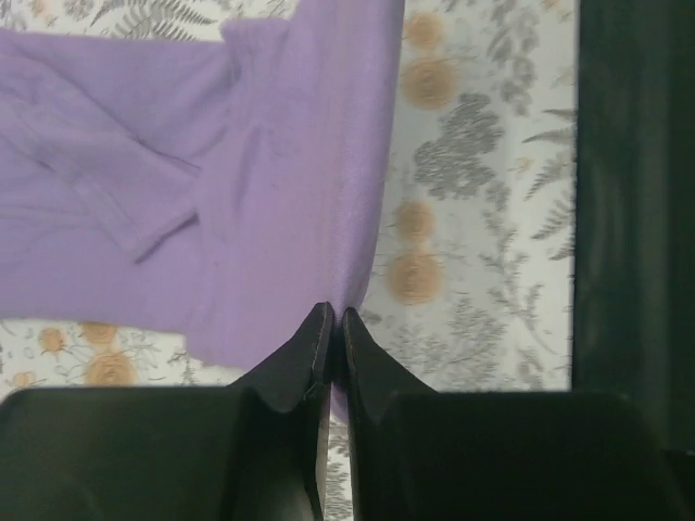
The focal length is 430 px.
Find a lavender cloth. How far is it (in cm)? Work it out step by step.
Pixel: (191, 185)
Endpoints: (201, 42), (201, 358)
Apparent span = 358 − 42 = 316 px
Real span ≈ 24.0 cm
Distance = focal length × real span ÷ apparent span = 430 × 24.0 ÷ 316 = 32.7 cm
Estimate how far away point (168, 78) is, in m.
0.323
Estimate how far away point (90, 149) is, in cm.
31.2
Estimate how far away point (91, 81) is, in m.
0.325
